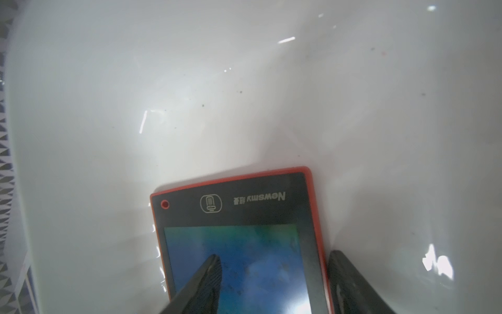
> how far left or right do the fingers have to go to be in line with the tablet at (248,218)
left 0.5cm
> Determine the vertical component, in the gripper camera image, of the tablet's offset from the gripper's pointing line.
up 1.4cm
